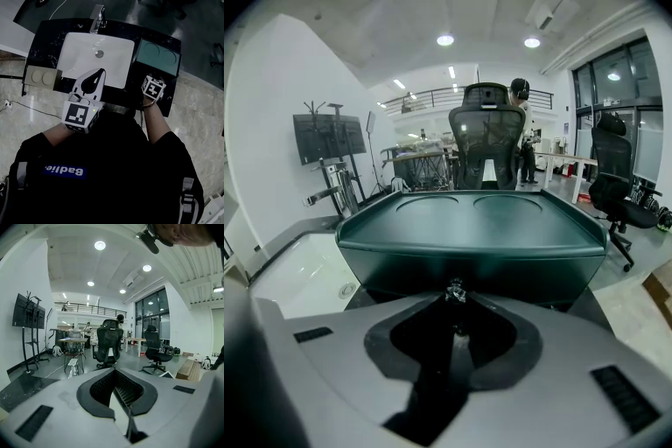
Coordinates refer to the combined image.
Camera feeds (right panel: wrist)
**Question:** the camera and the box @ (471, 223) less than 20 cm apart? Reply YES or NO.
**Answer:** YES

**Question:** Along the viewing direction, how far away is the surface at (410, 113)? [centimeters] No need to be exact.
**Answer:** approximately 430 cm

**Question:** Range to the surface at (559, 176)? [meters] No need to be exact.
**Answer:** approximately 3.65 m

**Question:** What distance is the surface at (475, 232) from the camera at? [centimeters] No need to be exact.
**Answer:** approximately 11 cm

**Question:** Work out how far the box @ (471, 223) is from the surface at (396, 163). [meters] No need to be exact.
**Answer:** approximately 3.09 m

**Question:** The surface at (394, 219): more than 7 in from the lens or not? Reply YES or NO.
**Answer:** NO

